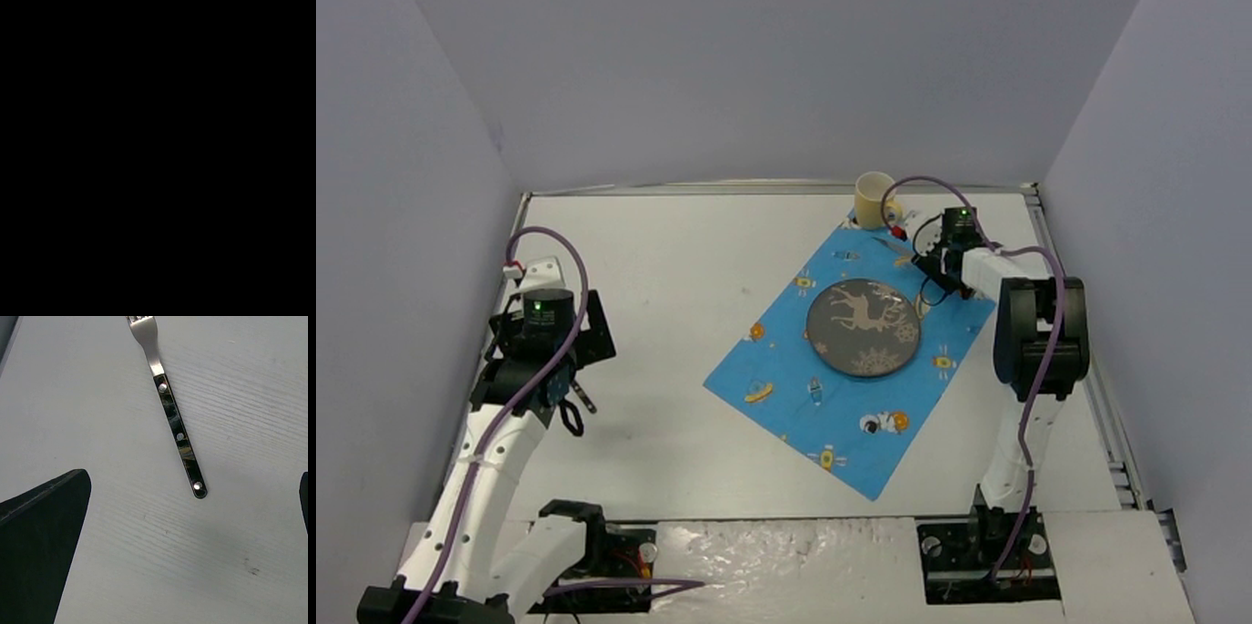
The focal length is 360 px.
In this picture, the fork at column 161, row 386 is left of the gripper or right? Tell me briefly. That's left.
The fork at column 161, row 386 — how far ahead of the fingertips along the approach axis, in mm? A rough figure will do. Tell me briefly. 153 mm along the approach axis.
